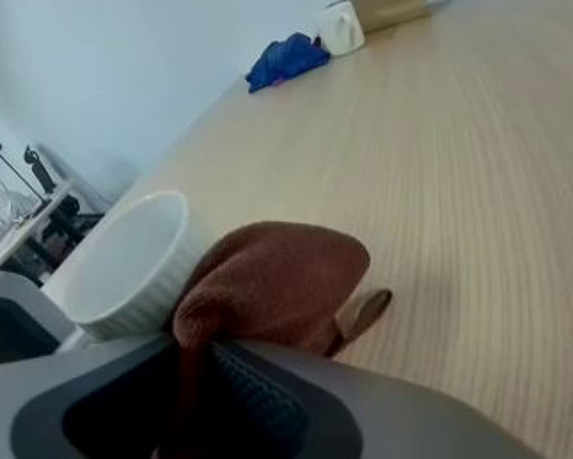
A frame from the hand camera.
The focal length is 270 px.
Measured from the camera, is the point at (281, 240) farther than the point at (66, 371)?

Yes

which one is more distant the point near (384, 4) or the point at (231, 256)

The point near (384, 4).

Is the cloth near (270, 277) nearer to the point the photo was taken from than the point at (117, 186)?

Yes

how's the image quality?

Soft and a bit blurry, decently lit.

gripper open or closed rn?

It looks closed on some fabric.

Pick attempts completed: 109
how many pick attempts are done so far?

109 pick attempts are done.

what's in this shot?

A brown cloth at the gripper next to a white ribbed bowl on a light wood table, with a crumpled blue cloth and a white mug further back.

